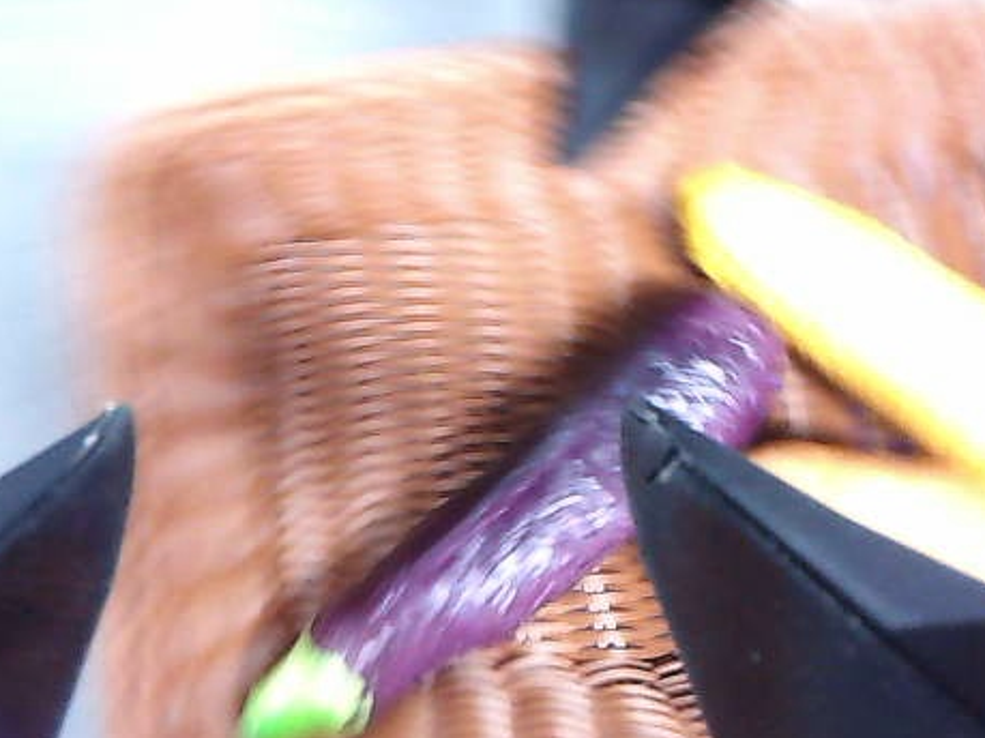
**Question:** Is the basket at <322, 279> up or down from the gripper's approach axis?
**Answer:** Down.

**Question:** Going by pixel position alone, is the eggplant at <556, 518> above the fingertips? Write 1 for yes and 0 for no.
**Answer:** 0.

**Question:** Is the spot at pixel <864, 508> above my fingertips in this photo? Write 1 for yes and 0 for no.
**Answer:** 0.

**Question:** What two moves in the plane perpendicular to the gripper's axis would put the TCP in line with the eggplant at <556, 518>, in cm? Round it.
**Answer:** Right by 4 centimetres; down by 8 centimetres.

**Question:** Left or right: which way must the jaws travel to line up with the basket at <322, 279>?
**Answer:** Left!

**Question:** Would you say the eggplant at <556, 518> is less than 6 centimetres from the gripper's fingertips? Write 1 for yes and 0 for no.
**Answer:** 0

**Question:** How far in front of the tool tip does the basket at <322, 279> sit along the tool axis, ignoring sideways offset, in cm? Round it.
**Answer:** Approx. 15 centimetres.

